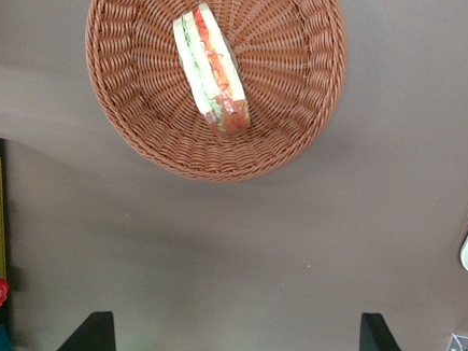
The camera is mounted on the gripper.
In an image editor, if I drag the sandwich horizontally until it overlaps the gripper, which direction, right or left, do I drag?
Right.
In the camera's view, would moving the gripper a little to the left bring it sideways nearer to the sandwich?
Yes.
